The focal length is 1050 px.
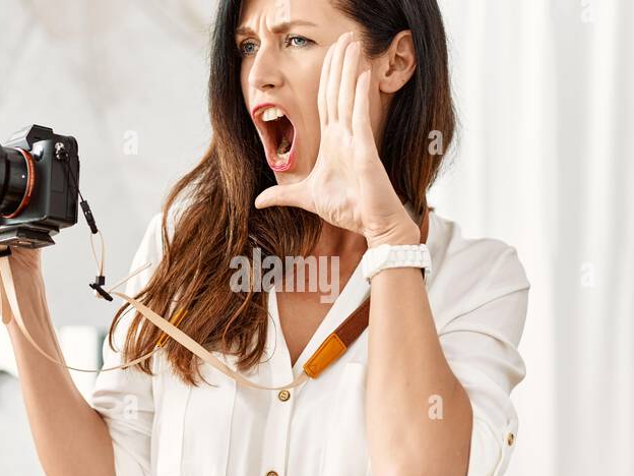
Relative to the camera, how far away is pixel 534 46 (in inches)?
90.5

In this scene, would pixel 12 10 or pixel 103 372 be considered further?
pixel 12 10

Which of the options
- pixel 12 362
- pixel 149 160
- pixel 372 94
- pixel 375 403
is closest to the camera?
pixel 375 403

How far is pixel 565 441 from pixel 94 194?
46.9 inches

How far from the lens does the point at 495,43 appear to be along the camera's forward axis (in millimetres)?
2326

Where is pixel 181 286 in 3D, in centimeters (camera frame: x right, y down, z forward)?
(-14, 5, 109)

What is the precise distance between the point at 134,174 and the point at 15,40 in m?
0.33

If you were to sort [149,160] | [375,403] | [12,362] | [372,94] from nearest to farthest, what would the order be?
[375,403] < [372,94] < [149,160] < [12,362]

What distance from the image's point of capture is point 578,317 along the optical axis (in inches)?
92.1

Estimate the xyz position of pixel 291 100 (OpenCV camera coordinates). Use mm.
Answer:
(-26, -136, 1061)

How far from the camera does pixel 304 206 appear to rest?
3.20ft

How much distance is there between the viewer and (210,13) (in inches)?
72.8

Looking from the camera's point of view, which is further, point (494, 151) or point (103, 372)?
point (494, 151)

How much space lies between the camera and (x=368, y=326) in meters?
1.02

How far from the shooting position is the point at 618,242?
2.33m

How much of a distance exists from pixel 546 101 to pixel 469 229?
0.32m

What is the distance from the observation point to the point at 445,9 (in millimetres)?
2244

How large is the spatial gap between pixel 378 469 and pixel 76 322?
110cm

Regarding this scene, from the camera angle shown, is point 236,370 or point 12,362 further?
point 12,362

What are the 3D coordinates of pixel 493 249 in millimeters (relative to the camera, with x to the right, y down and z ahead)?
(175, 12, 1060)

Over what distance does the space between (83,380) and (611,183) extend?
119 centimetres

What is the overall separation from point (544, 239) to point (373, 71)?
1346 millimetres

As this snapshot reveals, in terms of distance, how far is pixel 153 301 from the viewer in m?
1.09
